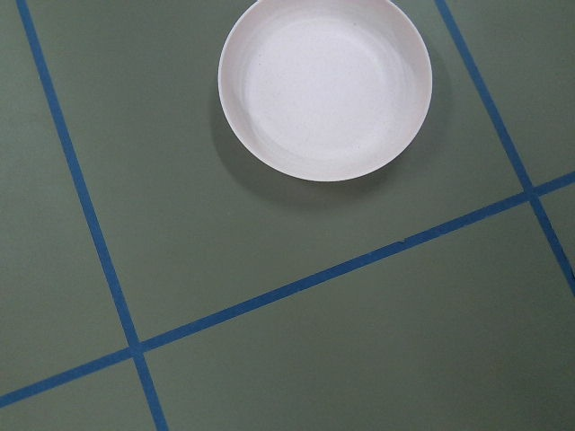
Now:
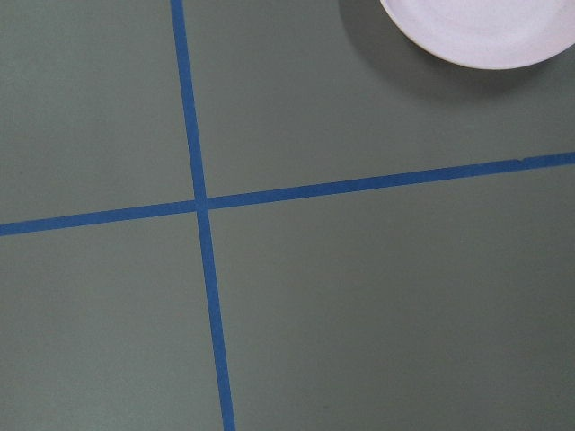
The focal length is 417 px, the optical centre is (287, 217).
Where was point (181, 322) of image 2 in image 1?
out of view
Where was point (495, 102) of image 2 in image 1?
[367, 198]
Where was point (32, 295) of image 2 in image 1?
out of view
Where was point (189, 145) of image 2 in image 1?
[114, 299]
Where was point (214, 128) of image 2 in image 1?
[133, 279]
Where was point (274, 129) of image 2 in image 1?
[186, 266]
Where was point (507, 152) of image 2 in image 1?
[389, 237]
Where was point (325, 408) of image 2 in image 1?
out of view
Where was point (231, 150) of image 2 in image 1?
[152, 294]
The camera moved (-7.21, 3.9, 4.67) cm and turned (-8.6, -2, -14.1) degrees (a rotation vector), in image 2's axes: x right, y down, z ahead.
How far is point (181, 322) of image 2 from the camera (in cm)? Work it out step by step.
Match in image 1: out of view, so can't triangulate
Depth by eye ≈ 35.9 cm
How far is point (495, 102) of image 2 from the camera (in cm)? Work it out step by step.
Match in image 1: (367, 198)
Lens distortion: small
With the camera's turn undone = (367, 198) rotated by (8.6, 2, 14.1) degrees = (393, 157)
Shift in x = 393 − 495 = -102 px
Pixels from centre = 393 − 287 = 106 px
Depth = (focal length × move right − pixels from centre × move ahead) / shift = (417 × (-7.21) − 106 × 4.67) / (-102) = (-3006.57 − 495.02) / (-102) = -3501.59 / (-102) = 34.3 cm
